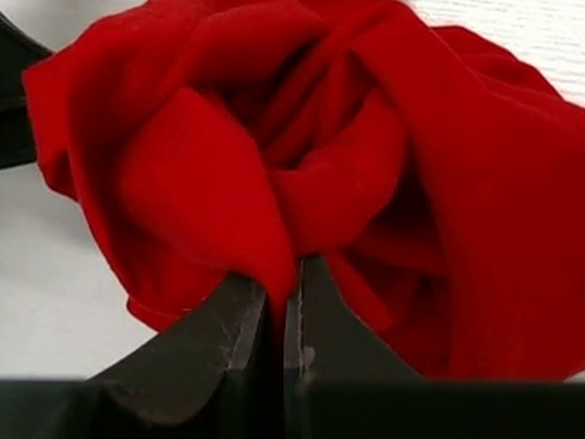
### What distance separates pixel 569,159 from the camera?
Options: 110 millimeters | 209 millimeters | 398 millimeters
209 millimeters

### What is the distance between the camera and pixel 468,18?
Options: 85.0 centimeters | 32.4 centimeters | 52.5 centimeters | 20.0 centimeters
32.4 centimeters

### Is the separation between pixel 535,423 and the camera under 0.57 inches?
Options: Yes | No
No

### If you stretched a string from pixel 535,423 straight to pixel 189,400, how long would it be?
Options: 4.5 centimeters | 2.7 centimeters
4.5 centimeters

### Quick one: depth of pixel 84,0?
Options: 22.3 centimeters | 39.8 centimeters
39.8 centimeters

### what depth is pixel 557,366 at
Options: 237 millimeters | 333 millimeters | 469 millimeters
237 millimeters

